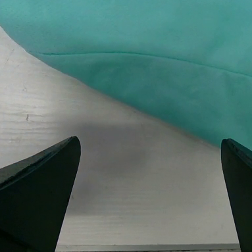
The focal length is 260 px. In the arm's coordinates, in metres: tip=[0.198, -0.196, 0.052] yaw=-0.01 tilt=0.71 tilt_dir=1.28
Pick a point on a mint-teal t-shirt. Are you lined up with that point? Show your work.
Mint-teal t-shirt: pixel (201, 37)
Where the gripper would land, going straight down: (141, 126)
Error right in the picture ≈ 0.040 m
Error up in the picture ≈ 0.061 m
Picture right, in the arm's axes = (cos(yaw), sin(yaw)) = (cos(-0.01), sin(-0.01)) = (1.000, -0.010)
Picture up, in the arm's axes = (-sin(yaw), cos(yaw)) = (0.010, 1.000)
Move = error right × picture right + error up × picture up = 0.040 × (1.000, -0.010) + 0.061 × (0.010, 1.000) = (0.041, 0.061) m
Target = tip + move = (0.198, -0.196) + (0.041, 0.061) = (0.239, -0.135) m
Distance to move = √(0.041² + 0.061²) = 0.073 m
Lined up (within 0.02 m)? 0.073 ≥ 0.02, so no
